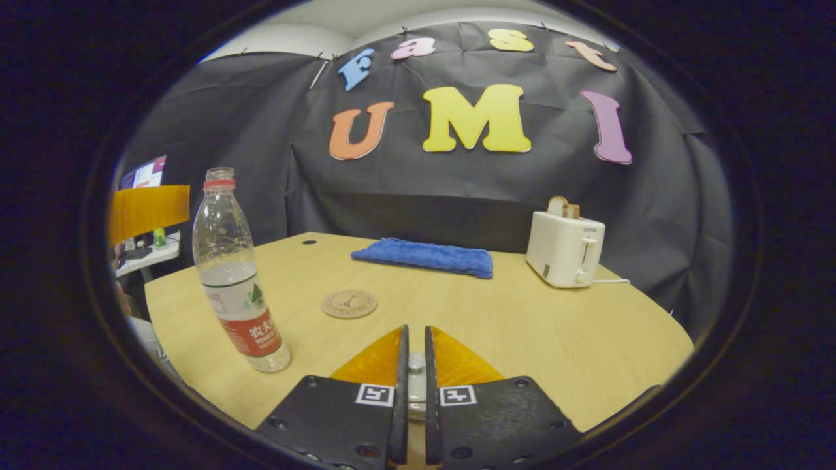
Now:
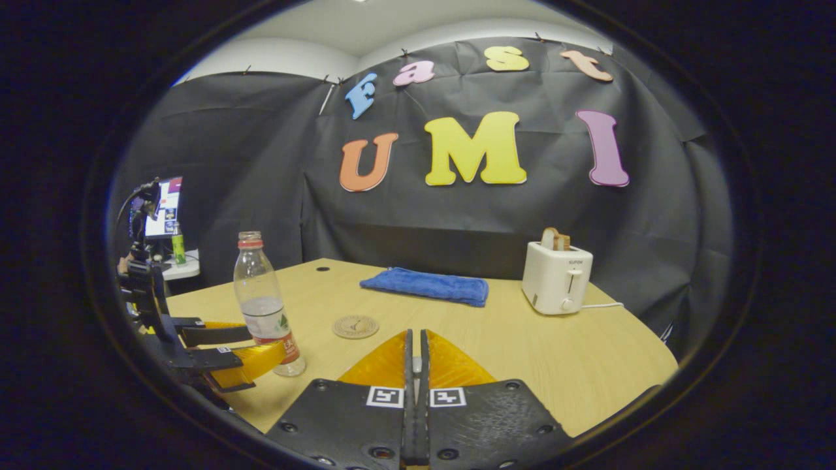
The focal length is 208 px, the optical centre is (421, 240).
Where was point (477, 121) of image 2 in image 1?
[480, 92]
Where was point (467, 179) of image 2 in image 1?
[469, 145]
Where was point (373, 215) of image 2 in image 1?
[364, 184]
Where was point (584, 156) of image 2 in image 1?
[589, 132]
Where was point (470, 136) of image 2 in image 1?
[472, 104]
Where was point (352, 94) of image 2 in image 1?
[346, 68]
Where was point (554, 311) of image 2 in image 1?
[568, 283]
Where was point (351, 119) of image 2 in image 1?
[344, 91]
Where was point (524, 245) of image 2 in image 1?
[528, 214]
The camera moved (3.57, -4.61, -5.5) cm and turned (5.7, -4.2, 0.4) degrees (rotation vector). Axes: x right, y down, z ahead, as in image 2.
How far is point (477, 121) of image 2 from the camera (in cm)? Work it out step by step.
Same point in image 1: (480, 92)
Lens distortion: too large to triangulate
Estimated depth ≈ 61.0 cm
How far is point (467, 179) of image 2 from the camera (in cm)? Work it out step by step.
Same point in image 1: (469, 145)
Lens distortion: too large to triangulate
Estimated depth ≈ 65.7 cm
